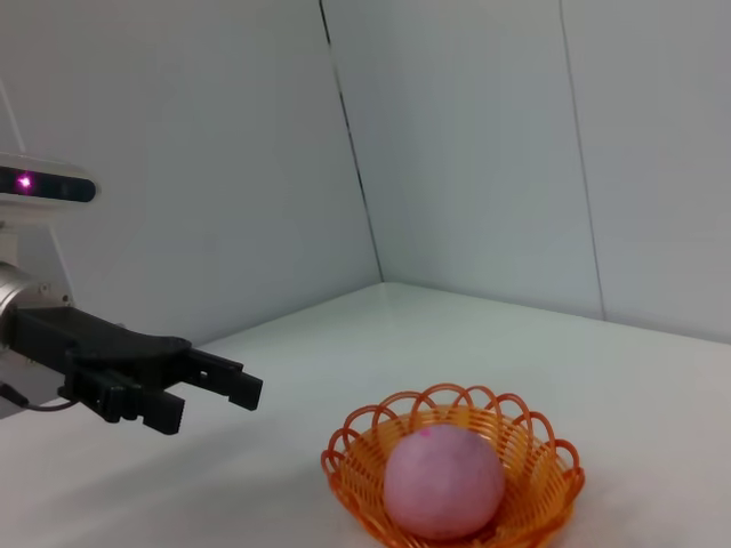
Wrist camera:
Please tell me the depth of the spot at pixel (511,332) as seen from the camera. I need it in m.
about 0.678 m

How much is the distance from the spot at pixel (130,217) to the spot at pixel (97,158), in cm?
about 7.6 cm

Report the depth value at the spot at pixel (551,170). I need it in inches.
about 25.9 in

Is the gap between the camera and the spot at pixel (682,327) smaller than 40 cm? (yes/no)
no

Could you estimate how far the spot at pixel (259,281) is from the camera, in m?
about 0.914 m

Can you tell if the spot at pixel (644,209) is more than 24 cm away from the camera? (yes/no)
yes

